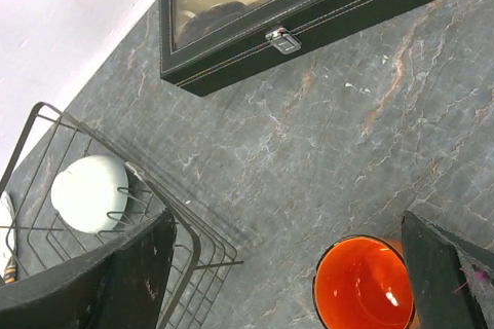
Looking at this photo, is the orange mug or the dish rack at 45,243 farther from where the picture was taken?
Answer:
the dish rack
